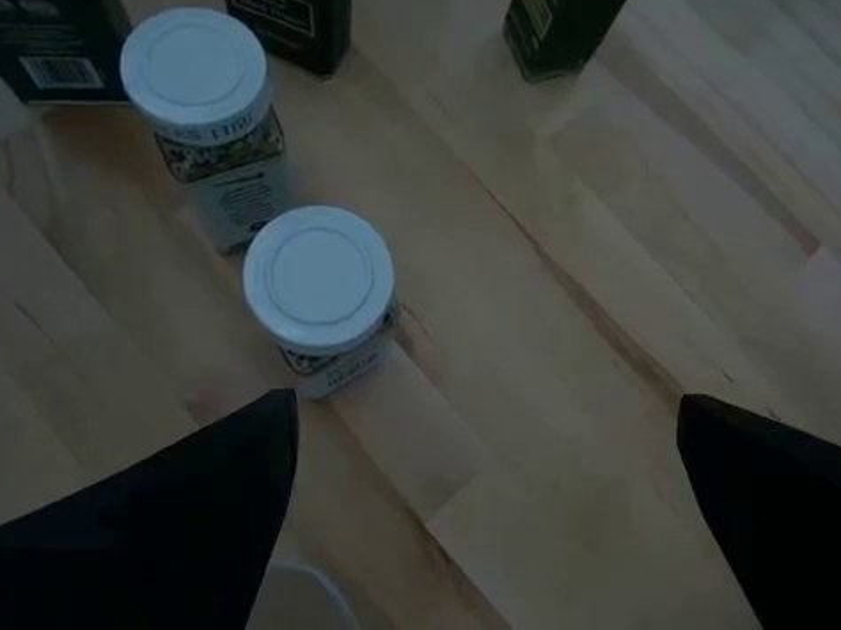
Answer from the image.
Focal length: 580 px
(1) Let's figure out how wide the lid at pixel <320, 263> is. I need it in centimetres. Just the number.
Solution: 4.4
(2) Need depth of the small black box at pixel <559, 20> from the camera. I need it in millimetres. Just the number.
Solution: 286
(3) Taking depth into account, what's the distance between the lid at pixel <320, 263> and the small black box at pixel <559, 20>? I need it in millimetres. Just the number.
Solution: 197
